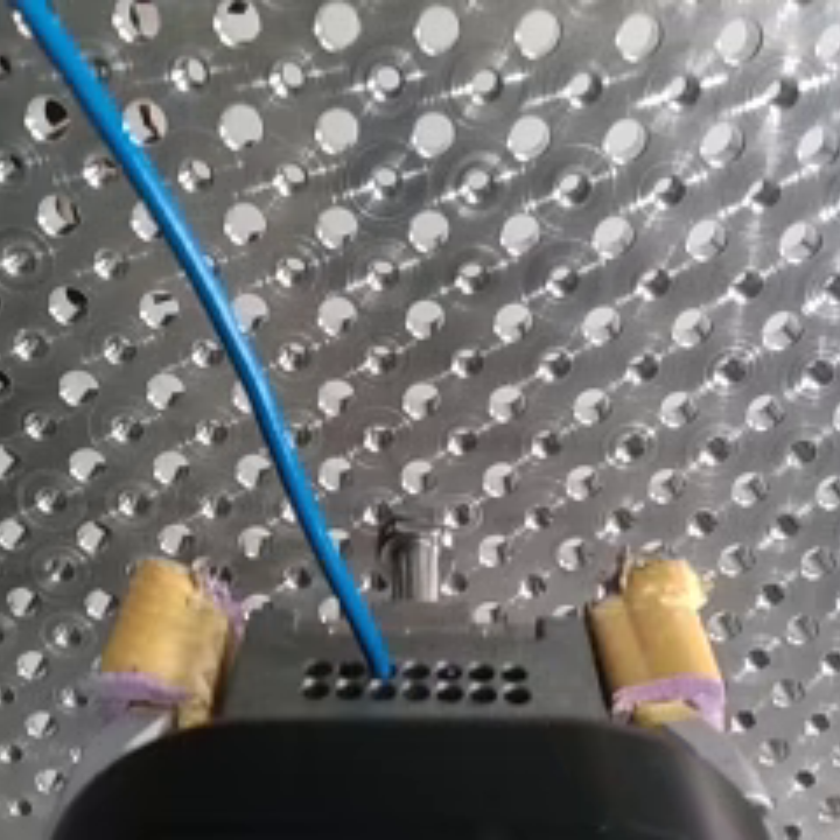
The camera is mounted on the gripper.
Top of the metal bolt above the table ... 20 mm
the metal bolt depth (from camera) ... 252 mm
